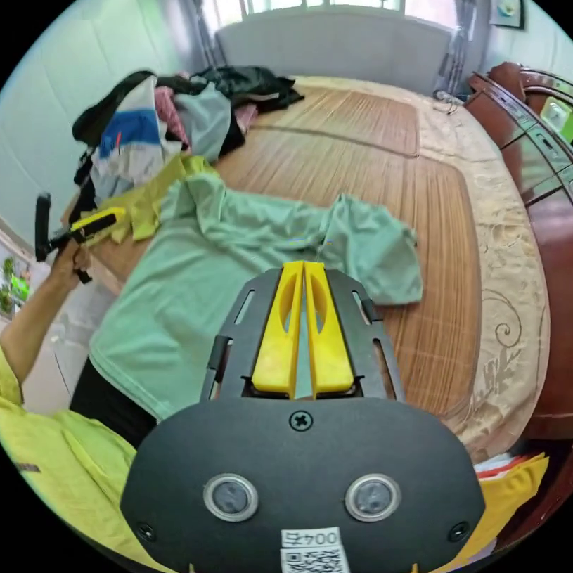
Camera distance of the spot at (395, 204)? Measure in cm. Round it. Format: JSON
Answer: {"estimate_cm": 58}
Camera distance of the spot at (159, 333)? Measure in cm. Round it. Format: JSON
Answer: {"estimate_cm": 52}
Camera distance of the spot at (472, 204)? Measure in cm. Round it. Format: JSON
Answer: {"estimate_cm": 53}
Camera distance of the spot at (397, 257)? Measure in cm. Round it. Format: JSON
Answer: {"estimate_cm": 45}
